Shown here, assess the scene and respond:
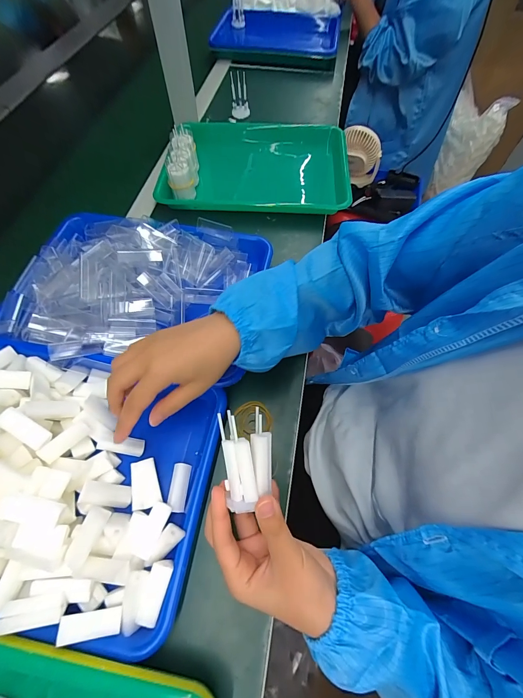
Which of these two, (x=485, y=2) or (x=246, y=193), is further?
(x=485, y=2)

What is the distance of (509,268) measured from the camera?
0.229 m

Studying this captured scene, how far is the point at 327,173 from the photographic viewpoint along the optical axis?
2.258 ft

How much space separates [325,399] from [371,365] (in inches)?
6.10

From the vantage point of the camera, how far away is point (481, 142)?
116.8 cm

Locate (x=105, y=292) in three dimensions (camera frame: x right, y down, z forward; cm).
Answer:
(-19.6, -7.2, 39.0)

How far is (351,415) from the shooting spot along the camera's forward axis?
0.436 meters

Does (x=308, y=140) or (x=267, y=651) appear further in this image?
(x=308, y=140)

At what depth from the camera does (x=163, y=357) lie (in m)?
0.279

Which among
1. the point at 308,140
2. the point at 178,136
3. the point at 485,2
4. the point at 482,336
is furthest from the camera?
the point at 485,2

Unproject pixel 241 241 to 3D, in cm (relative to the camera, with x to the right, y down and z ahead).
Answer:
(-3.0, -16.4, 47.1)

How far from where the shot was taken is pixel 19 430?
0.283 meters

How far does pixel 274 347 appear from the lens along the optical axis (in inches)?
12.58

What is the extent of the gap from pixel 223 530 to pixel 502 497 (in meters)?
0.195

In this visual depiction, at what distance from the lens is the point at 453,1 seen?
0.774 meters

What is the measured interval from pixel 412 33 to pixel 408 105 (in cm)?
20.7

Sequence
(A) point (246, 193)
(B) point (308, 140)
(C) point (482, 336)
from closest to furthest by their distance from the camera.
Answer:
1. (C) point (482, 336)
2. (B) point (308, 140)
3. (A) point (246, 193)

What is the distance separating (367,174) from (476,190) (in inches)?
35.07

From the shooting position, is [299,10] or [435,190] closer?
[299,10]

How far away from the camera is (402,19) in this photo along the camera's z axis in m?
0.797

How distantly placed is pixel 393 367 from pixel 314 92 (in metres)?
0.780

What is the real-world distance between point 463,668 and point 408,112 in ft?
4.277

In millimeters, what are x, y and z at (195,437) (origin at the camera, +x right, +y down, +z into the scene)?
(-76, 101, 356)
